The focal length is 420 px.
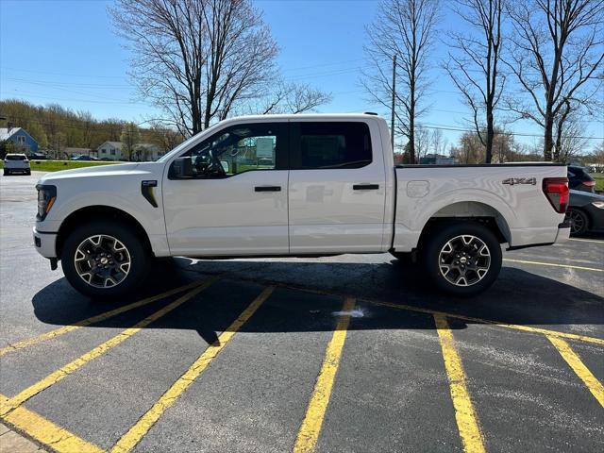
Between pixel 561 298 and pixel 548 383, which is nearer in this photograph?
pixel 548 383

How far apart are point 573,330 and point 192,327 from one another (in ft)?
12.2

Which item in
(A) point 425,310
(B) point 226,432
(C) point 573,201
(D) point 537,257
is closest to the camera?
(B) point 226,432

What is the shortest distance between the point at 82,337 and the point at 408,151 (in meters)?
26.6

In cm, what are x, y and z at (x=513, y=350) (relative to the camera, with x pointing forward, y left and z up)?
(362, -183, -107)

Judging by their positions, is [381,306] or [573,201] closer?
[381,306]

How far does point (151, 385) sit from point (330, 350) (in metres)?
1.45

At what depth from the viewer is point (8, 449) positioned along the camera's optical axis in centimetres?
236

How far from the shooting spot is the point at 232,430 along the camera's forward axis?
252cm

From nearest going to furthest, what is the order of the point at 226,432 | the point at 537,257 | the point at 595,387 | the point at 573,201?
the point at 226,432 → the point at 595,387 → the point at 537,257 → the point at 573,201

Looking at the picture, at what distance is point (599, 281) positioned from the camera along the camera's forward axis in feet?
19.1

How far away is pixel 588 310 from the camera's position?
466 centimetres

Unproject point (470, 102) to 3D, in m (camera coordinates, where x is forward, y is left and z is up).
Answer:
(22.89, -9.23, 6.80)

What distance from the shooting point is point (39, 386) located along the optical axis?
3.00 m

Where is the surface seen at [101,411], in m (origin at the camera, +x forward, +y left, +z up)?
(2.71, 1.30, -1.20)

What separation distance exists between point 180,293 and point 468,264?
3480 millimetres

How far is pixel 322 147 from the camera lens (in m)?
4.79

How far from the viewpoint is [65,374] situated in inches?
125

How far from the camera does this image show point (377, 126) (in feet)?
16.0

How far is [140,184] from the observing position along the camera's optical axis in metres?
4.61

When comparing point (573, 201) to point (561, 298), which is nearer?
point (561, 298)

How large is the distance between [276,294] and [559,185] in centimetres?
352

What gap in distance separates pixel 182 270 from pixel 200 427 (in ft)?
12.6
